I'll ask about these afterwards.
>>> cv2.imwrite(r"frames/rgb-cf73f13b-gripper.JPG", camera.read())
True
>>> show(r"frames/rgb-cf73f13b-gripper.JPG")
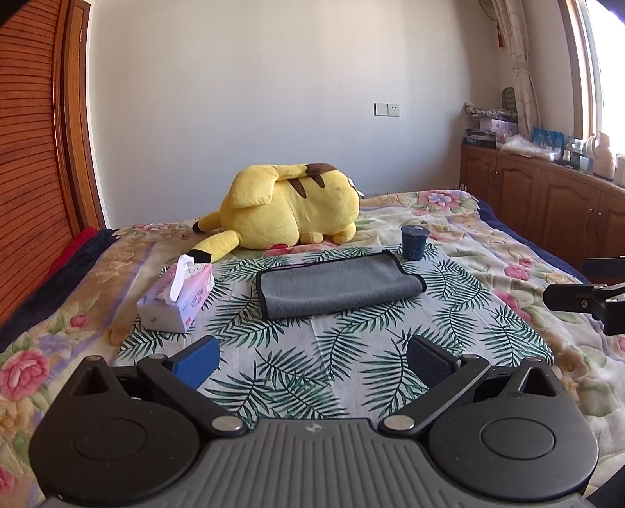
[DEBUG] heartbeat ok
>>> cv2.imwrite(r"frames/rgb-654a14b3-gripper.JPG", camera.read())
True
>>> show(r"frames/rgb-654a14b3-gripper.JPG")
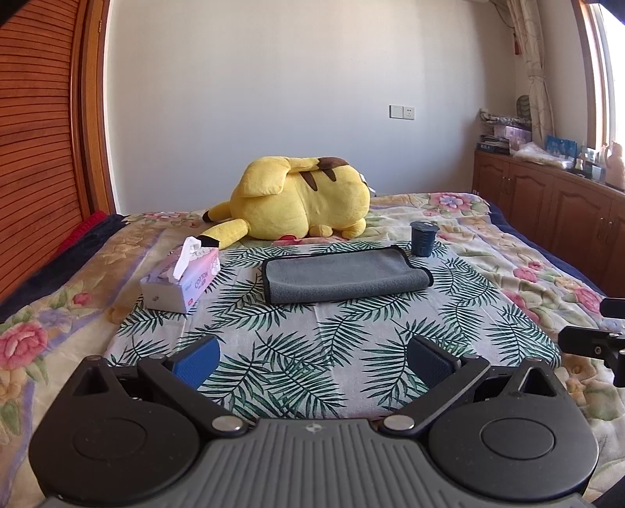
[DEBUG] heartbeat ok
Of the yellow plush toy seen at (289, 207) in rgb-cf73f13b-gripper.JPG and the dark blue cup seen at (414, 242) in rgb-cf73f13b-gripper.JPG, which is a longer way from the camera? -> The yellow plush toy
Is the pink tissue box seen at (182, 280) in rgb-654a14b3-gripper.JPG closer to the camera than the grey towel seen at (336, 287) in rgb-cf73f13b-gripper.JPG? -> Yes
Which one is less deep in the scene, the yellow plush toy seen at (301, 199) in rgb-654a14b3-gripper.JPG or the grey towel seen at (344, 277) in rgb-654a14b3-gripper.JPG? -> The grey towel
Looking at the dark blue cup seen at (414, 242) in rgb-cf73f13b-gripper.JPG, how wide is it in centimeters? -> 6 centimetres
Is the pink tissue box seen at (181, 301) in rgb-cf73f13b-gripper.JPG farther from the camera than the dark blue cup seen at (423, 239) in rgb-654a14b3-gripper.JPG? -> No
